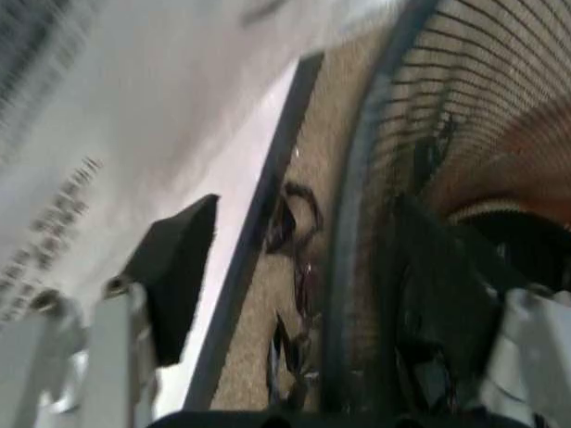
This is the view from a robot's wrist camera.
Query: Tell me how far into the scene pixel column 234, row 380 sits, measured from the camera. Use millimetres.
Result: about 311 millimetres
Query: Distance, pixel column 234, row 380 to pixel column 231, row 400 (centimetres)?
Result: about 1.6 centimetres
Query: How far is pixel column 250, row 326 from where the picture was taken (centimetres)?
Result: about 32.5 centimetres
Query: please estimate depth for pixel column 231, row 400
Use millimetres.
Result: about 310 millimetres
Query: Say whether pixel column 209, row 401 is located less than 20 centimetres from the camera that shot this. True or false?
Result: false
